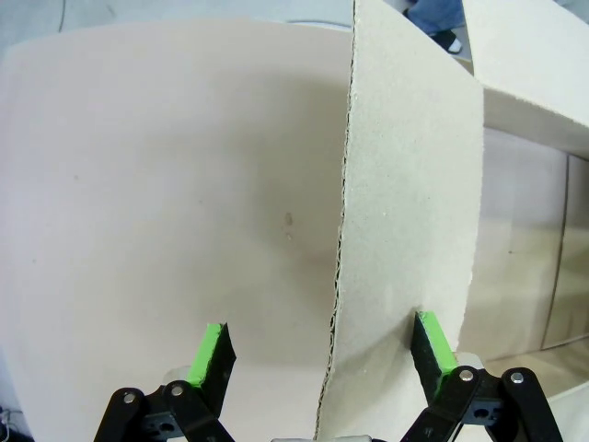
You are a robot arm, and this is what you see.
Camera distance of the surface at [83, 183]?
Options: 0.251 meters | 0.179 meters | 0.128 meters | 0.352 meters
0.251 meters
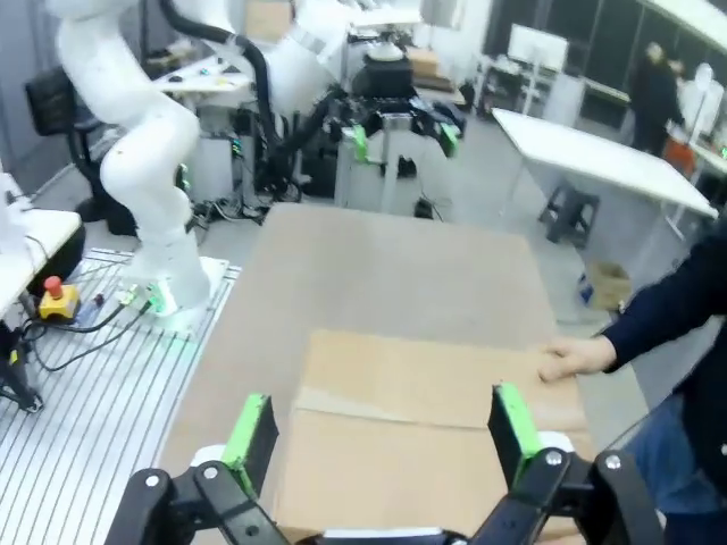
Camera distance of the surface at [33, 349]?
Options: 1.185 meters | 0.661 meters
0.661 meters
